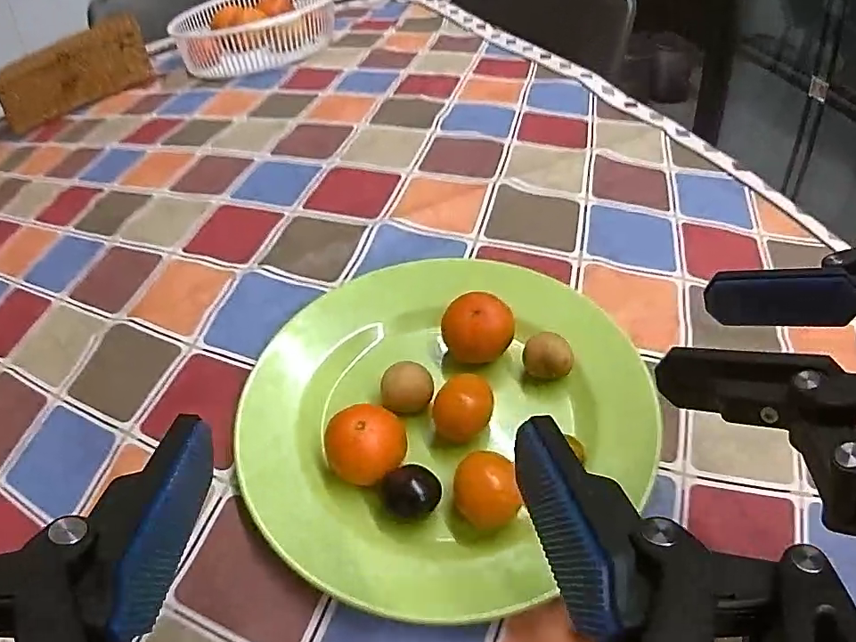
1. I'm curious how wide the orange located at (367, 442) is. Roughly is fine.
Roughly 4 cm
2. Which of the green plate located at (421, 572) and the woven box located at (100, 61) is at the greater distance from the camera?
The woven box
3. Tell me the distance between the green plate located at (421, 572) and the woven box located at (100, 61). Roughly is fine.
Roughly 81 cm
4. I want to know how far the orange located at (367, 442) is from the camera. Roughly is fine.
Roughly 24 cm
